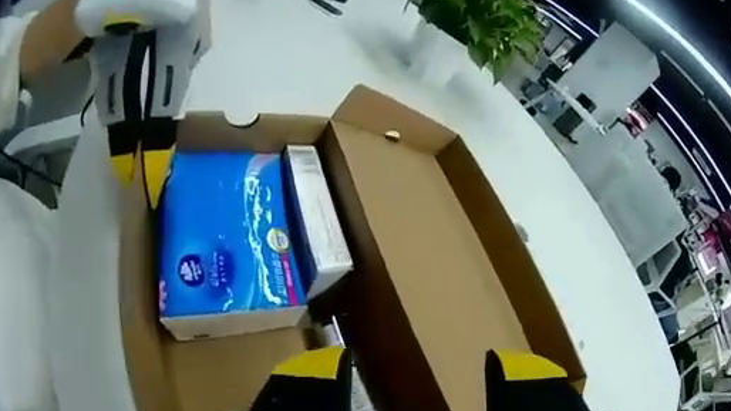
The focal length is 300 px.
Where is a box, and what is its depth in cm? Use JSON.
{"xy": [323, 255], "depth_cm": 19.0}
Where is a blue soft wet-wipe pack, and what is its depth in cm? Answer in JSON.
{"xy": [229, 262], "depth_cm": 15.6}
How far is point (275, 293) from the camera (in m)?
0.164
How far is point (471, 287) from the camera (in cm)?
23.8
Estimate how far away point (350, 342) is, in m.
0.201
